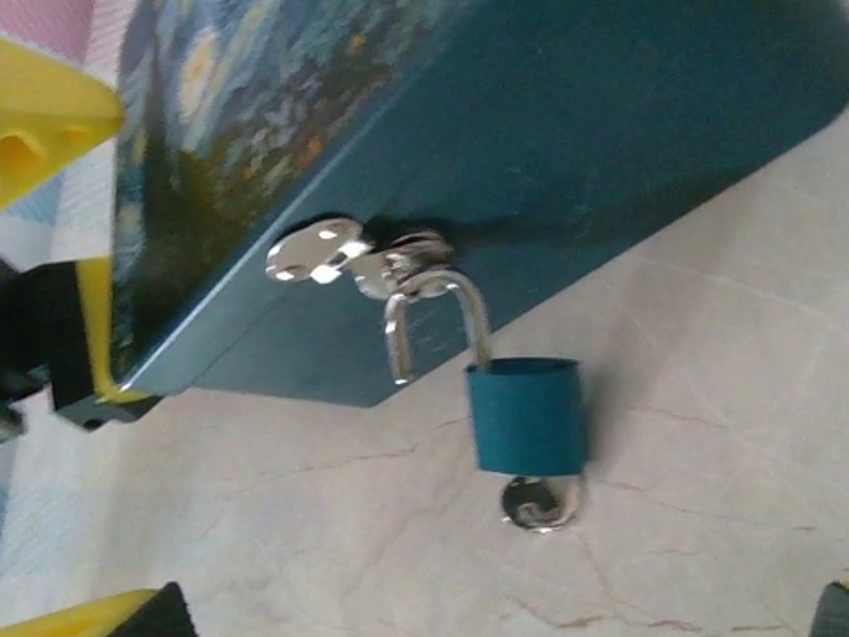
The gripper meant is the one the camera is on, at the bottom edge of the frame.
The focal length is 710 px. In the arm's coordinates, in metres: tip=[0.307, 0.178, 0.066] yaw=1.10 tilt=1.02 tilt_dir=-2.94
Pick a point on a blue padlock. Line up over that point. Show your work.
Blue padlock: pixel (526, 420)
Going straight down, the gripper lands at: (715, 600)
Gap right in the picture ≈ -0.028 m
Gap up in the picture ≈ 0.035 m
Picture right, in the arm's axes = (cos(yaw), sin(yaw)) = (cos(1.10), sin(1.10)) = (0.454, 0.891)
Picture up, in the arm's axes = (-sin(yaw), cos(yaw)) = (-0.891, 0.454)
Move = gap right · picture right + gap up · picture up = -0.028 · (0.454, 0.891) + 0.035 · (-0.891, 0.454) = (-0.044, -0.009) m
New position = tip + move = (0.307, 0.178) + (-0.044, -0.009) = (0.263, 0.169) m
Distance to move = √((-0.044)² + (-0.009)²) = 0.045 m
Lined up to begin with (within 0.02 m)? 0.045 ≥ 0.02, so no
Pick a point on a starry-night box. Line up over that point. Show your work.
Starry-night box: pixel (639, 87)
Going straight down, the gripper lands at: (715, 600)
Gap right in the picture ≈ 0.018 m (measured parallel to the ground, though from here the point appears left of the landing spot)
Gap up in the picture ≈ 0.080 m
Picture right, in the arm's axes = (cos(yaw), sin(yaw)) = (cos(1.10), sin(1.10)) = (0.454, 0.891)
Picture up, in the arm's axes = (-sin(yaw), cos(yaw)) = (-0.891, 0.454)
Move = gap right · picture right + gap up · picture up = 0.018 · (0.454, 0.891) + 0.080 · (-0.891, 0.454) = (-0.063, 0.052) m
New position = tip + move = (0.307, 0.178) + (-0.063, 0.052) = (0.244, 0.230) m
Distance to move = √((-0.063)² + 0.052²) = 0.082 m
Lined up to begin with (within 0.02 m)? 0.082 ≥ 0.02, so no
